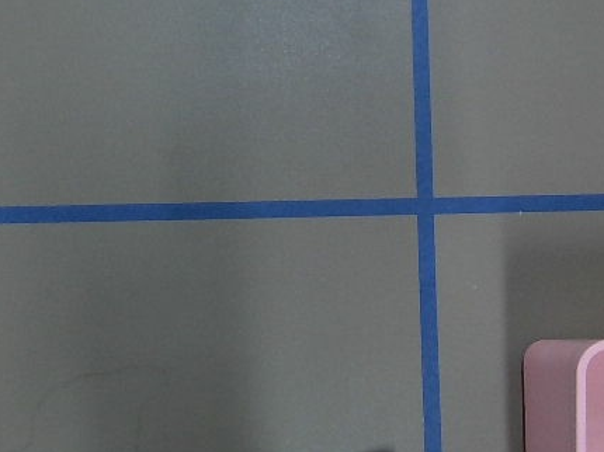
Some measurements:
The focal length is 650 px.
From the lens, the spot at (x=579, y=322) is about 14.7 inches away.
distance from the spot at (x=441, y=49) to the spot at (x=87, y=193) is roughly 9.0 inches
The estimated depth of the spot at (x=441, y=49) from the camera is 15.4 inches.
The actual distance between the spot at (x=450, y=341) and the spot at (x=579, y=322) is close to 3.0 inches.
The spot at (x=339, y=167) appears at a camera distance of 15.2 inches.
